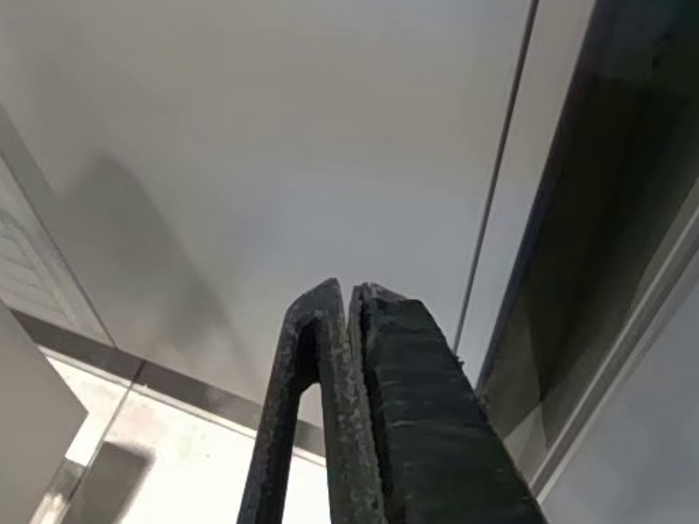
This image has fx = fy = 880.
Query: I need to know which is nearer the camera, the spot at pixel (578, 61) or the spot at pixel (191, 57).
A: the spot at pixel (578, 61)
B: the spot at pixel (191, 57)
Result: A
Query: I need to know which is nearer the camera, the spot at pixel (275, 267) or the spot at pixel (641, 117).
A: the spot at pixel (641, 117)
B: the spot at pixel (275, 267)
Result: A
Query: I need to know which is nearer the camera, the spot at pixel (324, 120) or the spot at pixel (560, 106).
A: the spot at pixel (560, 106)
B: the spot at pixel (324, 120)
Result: A
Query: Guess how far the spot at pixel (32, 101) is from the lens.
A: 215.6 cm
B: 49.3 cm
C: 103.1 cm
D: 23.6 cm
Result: B
